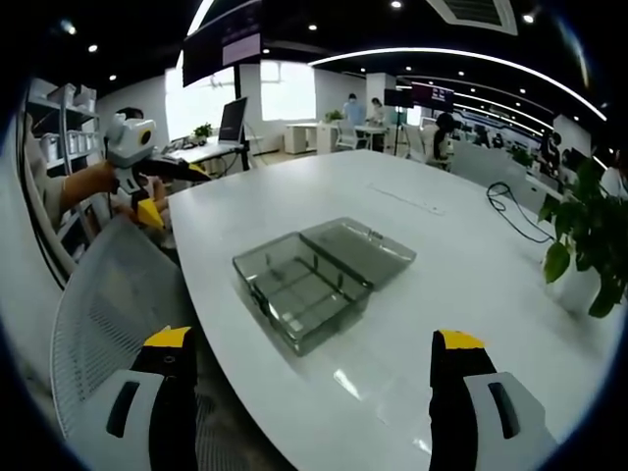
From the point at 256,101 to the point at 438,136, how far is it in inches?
165.27

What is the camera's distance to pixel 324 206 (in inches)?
20.49

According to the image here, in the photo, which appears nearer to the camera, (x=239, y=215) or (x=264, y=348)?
(x=264, y=348)

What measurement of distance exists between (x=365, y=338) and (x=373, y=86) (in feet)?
20.114

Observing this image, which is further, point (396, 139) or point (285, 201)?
point (396, 139)

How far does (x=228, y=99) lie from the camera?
3.522 meters

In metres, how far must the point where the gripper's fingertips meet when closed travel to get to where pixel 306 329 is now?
0.122

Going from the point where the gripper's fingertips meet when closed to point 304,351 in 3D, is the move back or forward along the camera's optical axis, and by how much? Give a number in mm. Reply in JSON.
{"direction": "forward", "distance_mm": 86}

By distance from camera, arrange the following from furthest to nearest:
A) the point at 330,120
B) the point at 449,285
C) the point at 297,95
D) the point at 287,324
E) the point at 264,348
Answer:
the point at 297,95 > the point at 330,120 > the point at 449,285 > the point at 287,324 > the point at 264,348

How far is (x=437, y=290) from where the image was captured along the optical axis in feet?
0.905

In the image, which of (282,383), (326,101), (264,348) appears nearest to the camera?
(282,383)

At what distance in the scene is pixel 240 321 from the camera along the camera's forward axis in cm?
24.6

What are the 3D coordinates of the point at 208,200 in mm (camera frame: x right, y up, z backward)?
(-335, 125, -587)

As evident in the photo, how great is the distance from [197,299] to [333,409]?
0.241 meters

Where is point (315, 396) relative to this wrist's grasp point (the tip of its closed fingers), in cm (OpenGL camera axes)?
(-0.3, -9.7, -4.1)

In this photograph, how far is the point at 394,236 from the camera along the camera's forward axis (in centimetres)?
40.1

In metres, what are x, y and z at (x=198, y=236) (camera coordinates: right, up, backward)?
(-0.261, 0.007, -0.417)

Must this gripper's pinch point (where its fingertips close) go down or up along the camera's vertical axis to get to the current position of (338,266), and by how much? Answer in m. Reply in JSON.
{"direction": "up", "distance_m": 0.026}

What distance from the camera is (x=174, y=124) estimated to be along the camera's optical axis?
123.52 inches

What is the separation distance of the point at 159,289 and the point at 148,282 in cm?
2.2

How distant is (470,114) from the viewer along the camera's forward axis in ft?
12.557

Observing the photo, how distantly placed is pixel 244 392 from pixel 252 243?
0.275 meters

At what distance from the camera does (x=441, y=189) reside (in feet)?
2.157

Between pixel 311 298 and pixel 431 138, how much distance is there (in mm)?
2080

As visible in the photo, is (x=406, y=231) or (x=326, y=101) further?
(x=326, y=101)

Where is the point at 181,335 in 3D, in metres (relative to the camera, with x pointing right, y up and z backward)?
(-0.069, -0.049, -0.083)

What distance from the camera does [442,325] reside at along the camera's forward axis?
0.739 ft
